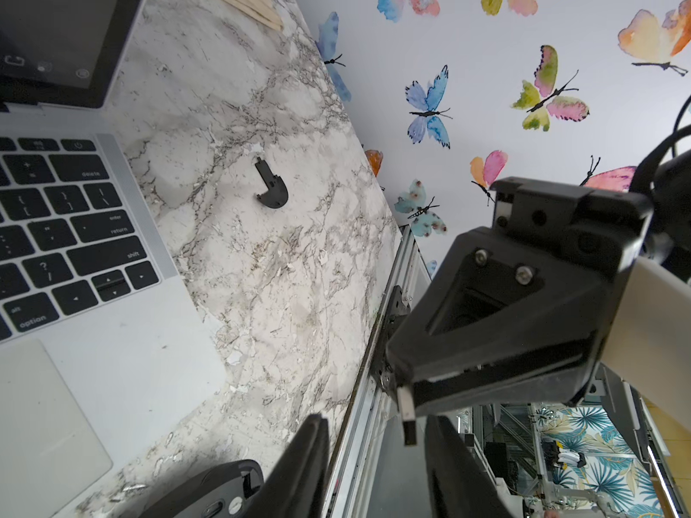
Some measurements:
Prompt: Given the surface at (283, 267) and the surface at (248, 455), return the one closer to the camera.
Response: the surface at (248, 455)

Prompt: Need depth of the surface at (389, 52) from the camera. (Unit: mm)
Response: 562 mm

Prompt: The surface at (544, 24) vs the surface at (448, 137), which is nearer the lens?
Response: the surface at (544, 24)

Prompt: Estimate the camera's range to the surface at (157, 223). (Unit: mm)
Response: 253 mm

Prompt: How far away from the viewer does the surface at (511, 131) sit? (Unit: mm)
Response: 545 mm

